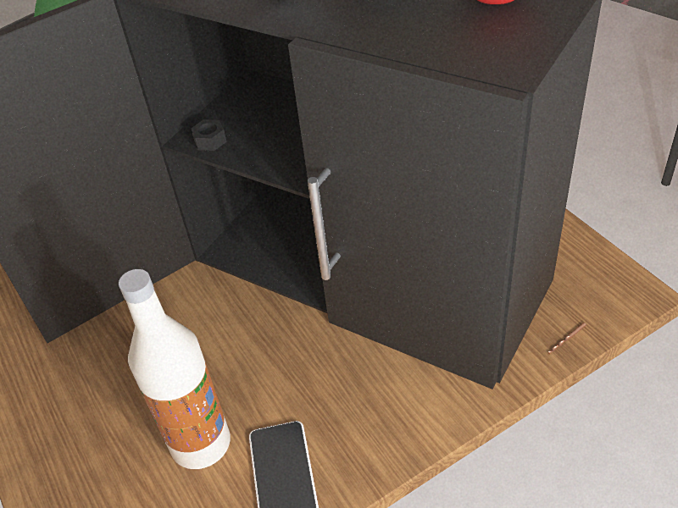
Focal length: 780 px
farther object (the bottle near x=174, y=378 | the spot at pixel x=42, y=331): the spot at pixel x=42, y=331
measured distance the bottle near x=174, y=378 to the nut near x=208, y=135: 34.0 cm
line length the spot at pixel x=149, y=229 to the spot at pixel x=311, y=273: 23.9 cm
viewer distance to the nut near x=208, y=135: 99.8 cm
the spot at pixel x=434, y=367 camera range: 101.4 cm
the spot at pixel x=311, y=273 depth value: 114.0 cm
